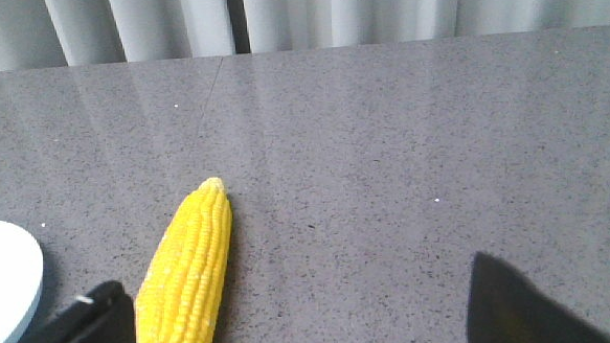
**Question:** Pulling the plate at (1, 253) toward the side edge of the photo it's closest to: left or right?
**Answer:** Left.

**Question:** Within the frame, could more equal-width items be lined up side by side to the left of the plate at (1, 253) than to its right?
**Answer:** No.

